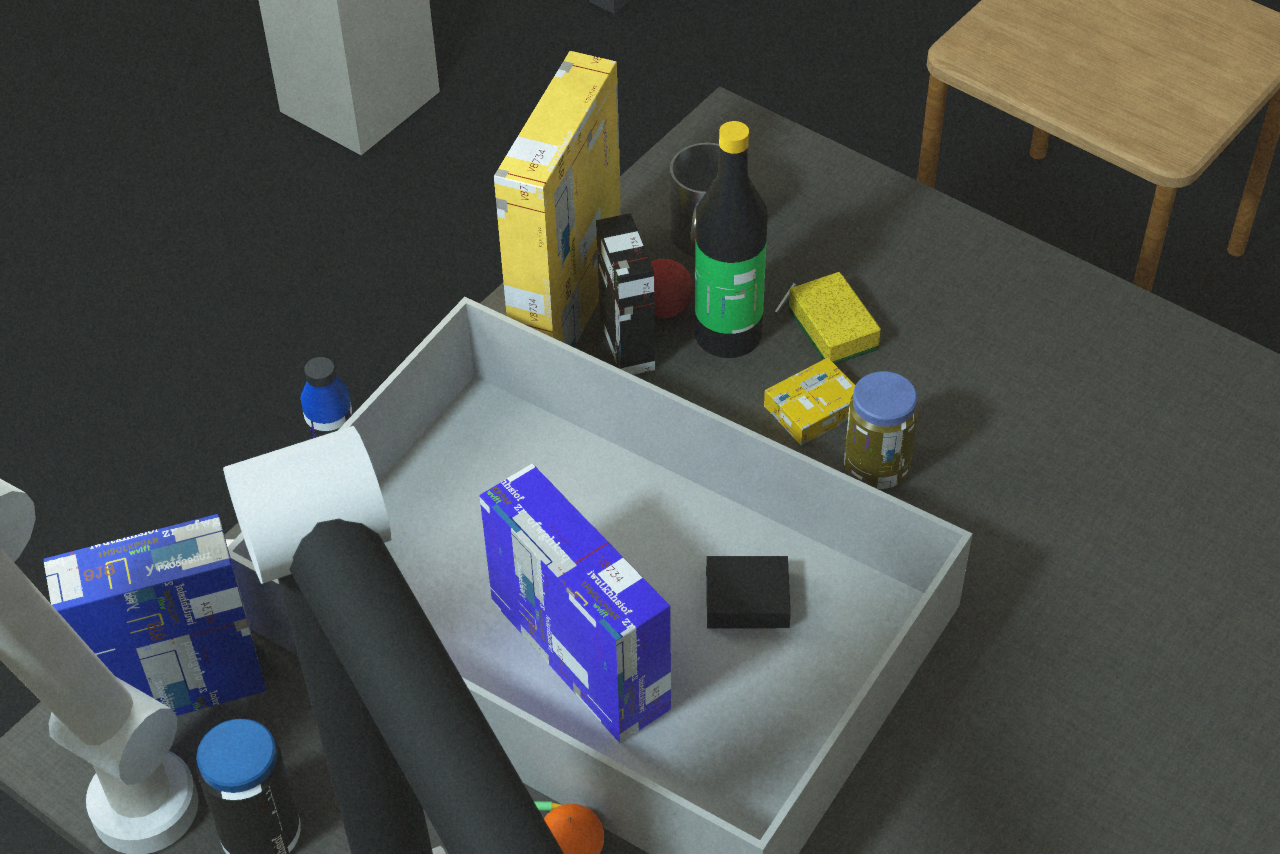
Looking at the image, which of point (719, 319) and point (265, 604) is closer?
point (265, 604)

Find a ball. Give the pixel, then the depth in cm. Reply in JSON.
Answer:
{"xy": [671, 288], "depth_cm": 227.2}

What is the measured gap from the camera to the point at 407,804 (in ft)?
5.168

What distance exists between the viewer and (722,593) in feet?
6.683

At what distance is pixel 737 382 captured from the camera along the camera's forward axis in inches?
88.85

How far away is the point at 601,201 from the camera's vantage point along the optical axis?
2.244 meters

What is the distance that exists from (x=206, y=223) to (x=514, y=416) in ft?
4.579

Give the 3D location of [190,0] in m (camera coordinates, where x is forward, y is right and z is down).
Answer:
(3.832, -0.841, -0.798)

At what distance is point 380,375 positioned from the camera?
10.558 ft

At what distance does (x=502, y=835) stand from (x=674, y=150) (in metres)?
1.376

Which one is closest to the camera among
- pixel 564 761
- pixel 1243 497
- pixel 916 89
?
pixel 564 761

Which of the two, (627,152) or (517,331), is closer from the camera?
(517,331)

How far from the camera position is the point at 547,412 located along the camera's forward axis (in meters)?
2.228

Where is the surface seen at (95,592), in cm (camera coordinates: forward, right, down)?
(182.8, -48.6, 14.8)

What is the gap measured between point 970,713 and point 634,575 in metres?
0.370

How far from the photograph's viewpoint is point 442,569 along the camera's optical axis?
2.094 metres

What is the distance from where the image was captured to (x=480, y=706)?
6.147 feet

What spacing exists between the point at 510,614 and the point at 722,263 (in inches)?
17.30
